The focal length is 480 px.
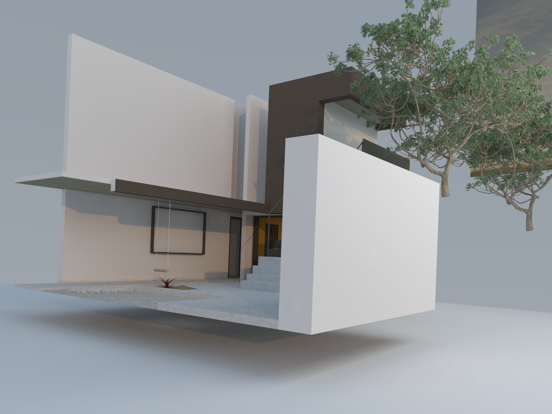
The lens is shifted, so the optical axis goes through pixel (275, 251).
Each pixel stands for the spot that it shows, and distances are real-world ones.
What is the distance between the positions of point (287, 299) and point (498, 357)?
14.0ft

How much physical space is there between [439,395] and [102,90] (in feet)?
34.1

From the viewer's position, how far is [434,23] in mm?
8866

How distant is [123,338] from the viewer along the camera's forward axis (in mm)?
8254

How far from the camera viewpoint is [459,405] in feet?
17.0

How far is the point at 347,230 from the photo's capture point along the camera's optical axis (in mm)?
6196

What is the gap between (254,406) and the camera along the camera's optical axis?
16.0 feet

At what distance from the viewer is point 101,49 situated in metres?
11.7

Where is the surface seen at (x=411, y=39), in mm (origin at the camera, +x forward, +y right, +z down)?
(9104, 2593, -4073)

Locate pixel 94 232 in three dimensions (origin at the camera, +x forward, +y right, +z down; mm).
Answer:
(11652, -4454, -488)

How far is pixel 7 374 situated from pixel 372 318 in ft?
15.7

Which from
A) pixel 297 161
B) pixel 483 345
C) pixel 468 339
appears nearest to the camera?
pixel 297 161

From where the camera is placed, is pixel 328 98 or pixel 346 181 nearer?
pixel 346 181

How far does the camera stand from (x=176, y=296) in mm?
9387

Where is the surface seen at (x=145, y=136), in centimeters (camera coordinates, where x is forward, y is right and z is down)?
(1277, -349, -311)

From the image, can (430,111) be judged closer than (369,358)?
No

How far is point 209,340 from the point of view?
8364 mm

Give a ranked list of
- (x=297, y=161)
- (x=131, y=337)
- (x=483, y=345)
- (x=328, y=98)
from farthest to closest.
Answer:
(x=328, y=98)
(x=483, y=345)
(x=131, y=337)
(x=297, y=161)

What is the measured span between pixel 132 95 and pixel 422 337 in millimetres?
9290

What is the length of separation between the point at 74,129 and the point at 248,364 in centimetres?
768

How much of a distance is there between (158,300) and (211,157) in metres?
7.22

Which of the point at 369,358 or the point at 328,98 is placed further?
the point at 328,98

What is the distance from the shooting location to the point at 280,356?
24.0ft
